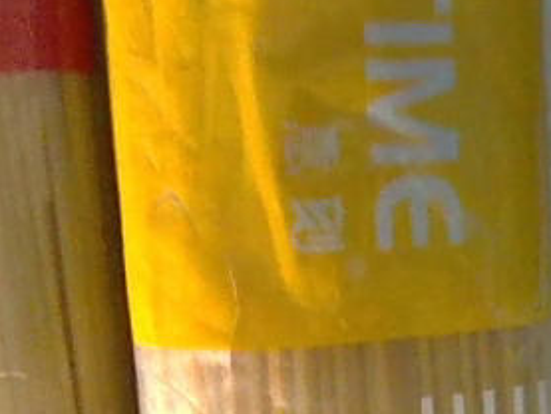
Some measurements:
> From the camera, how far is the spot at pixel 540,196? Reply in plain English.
The camera is 14.0 cm from the spot at pixel 540,196.
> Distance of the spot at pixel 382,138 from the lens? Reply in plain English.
I'd say 13.2 cm.
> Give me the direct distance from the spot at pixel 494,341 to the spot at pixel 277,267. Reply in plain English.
That's roughly 4.1 cm.
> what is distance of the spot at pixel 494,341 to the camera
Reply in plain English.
I'd say 13.7 cm.
